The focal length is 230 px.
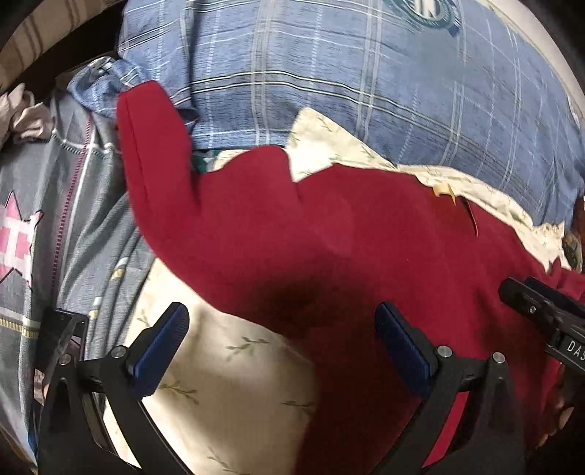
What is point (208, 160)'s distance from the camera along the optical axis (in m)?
0.261

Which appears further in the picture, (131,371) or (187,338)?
(187,338)

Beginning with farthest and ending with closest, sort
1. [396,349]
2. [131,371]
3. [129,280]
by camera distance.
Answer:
[129,280]
[396,349]
[131,371]

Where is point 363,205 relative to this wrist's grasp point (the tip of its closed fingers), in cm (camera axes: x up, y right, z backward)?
(6.1, 6.2, -3.4)

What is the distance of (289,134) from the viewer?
28.0 centimetres

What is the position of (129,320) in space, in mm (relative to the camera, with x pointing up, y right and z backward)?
(-57, -108, -126)

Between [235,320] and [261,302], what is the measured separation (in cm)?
2.0

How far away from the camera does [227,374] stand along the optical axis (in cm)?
10.4

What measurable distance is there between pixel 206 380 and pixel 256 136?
0.950 feet

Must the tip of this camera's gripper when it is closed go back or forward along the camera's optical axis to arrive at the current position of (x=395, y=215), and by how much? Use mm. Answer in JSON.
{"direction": "forward", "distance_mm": 28}

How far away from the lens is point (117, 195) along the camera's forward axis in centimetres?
19.1

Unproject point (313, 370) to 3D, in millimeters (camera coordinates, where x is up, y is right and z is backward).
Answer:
(-71, 17, -107)

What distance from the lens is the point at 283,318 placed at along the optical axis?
0.402ft

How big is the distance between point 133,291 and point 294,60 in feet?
1.012

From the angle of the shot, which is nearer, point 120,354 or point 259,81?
point 120,354

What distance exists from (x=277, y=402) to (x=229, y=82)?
33.8 cm

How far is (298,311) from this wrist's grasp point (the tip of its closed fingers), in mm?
14

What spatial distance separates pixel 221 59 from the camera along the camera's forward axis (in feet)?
0.755

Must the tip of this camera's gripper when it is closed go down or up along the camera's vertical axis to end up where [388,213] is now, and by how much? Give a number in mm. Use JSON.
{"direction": "up", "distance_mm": 55}

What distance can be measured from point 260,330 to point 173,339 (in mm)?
52

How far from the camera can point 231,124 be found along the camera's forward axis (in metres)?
0.285

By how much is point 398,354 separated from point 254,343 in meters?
0.077

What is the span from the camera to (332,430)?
0.266 ft

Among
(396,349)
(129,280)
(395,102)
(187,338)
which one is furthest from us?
(395,102)

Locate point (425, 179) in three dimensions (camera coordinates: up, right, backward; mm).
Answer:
(80, 191, -251)

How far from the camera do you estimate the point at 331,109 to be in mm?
250

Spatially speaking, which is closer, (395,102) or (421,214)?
(421,214)
